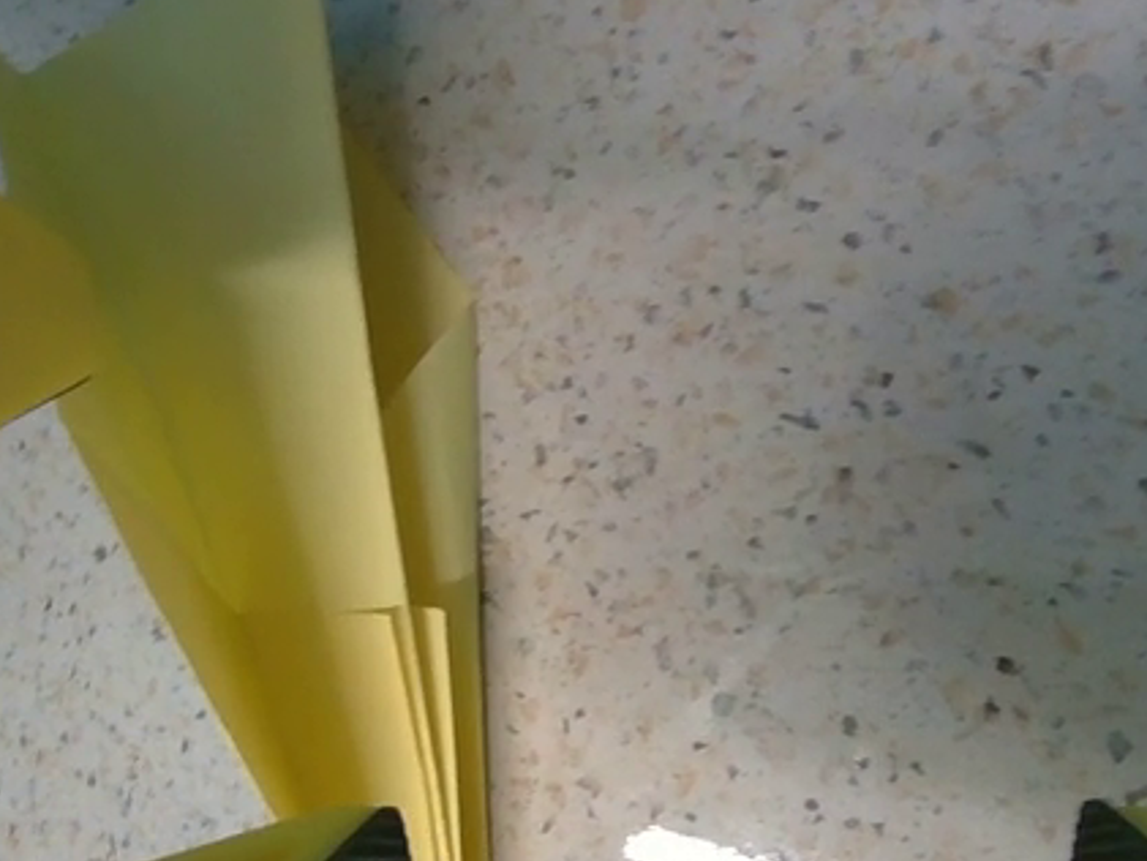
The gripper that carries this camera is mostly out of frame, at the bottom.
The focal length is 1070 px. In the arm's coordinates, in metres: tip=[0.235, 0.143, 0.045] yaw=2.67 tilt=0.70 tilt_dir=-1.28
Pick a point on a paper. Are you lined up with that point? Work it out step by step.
Paper: pixel (271, 410)
Going straight down, the gripper lands at: (906, 761)
Gap right in the image ≈ -0.098 m
Gap up in the image ≈ 0.045 m
Image right, in the arm's axes = (cos(yaw), sin(yaw)) = (cos(2.67), sin(2.67)) = (-0.891, 0.454)
Image up, in the arm's axes = (-sin(yaw), cos(yaw)) = (-0.454, -0.891)
Move = gap right · image right + gap up · image up = -0.098 · (-0.891, 0.454) + 0.045 · (-0.454, -0.891) = (0.067, -0.085) m
New position = tip + move = (0.235, 0.143) + (0.067, -0.085) = (0.302, 0.058) m
Length of the move = √(0.067² + (-0.085)²) = 0.108 m
Lined up (within 0.02 m)? 0.108 ≥ 0.02, so no
